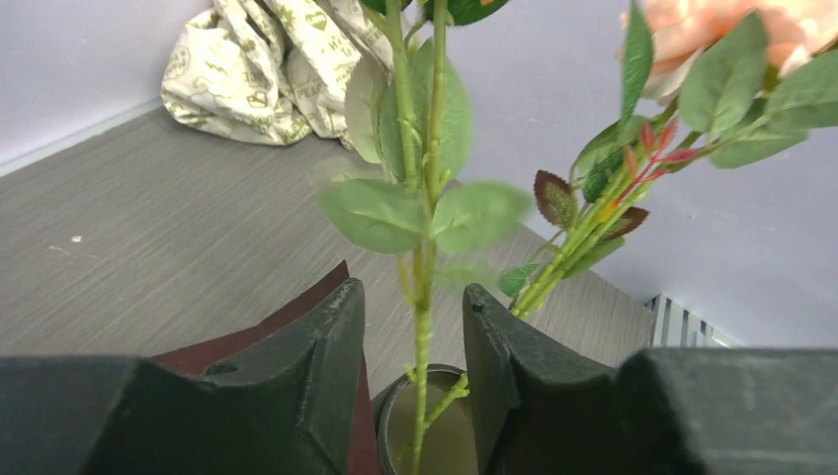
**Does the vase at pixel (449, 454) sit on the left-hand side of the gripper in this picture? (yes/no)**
no

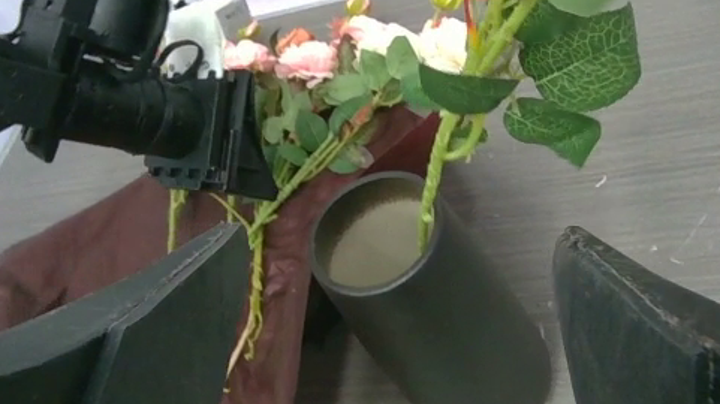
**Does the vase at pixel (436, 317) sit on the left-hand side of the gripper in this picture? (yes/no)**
no

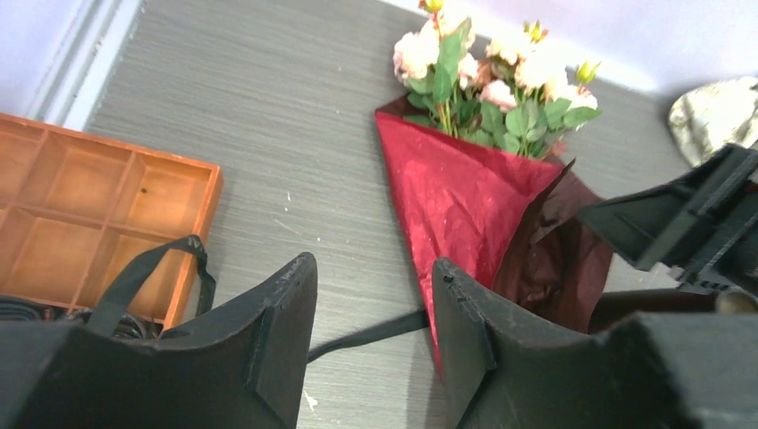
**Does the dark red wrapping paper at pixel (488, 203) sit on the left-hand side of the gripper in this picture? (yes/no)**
no

